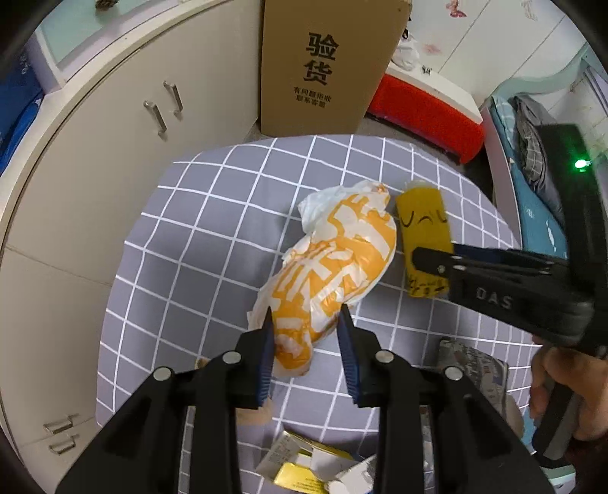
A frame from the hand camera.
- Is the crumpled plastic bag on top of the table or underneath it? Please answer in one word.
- On
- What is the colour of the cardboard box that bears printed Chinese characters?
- The cardboard box is brown.
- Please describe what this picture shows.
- A gripper reaches towards a crumpled orange-and-white plastic bag on a table with a grid-patterned cover, while a second, hand-held gripper is positioned by a yellow item with a simple face on it.
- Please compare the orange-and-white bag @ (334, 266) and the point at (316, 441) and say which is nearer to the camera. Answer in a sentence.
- The orange-and-white bag @ (334, 266) is closer to the camera.
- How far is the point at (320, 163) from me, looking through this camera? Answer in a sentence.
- I'd estimate 21.7 cm.
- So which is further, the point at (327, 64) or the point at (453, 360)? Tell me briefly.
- Probably the point at (327, 64).
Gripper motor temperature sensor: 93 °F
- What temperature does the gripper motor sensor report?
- 93 °F
